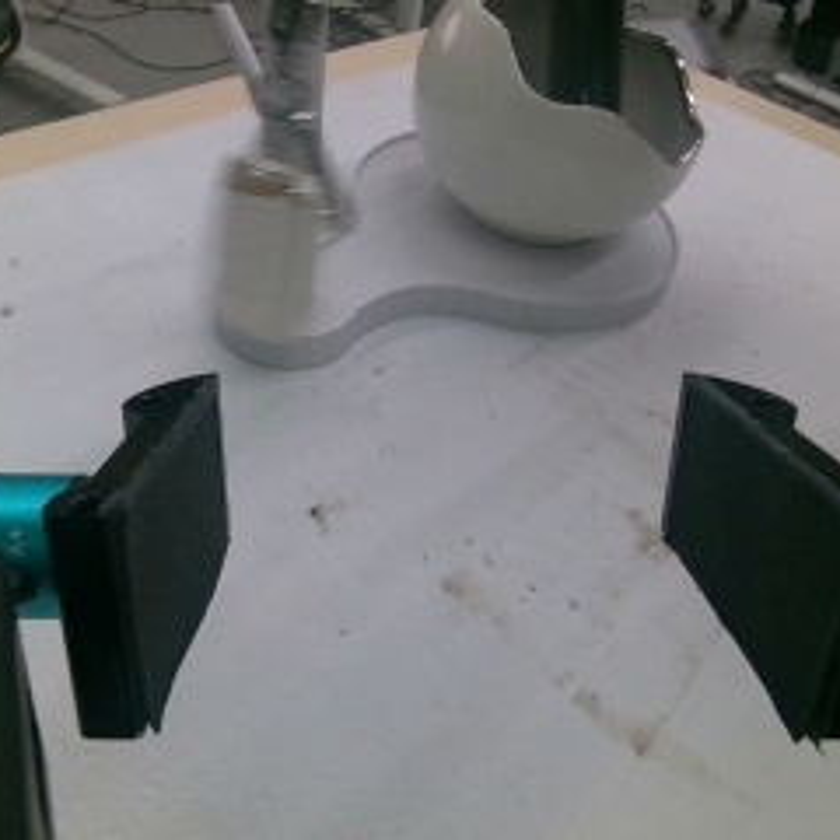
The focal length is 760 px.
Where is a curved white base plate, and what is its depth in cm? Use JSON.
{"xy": [421, 264], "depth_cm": 34.3}
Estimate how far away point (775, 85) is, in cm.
232.1
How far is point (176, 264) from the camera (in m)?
0.34
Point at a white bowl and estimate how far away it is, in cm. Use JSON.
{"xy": [558, 169], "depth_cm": 30.8}
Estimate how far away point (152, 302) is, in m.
0.32
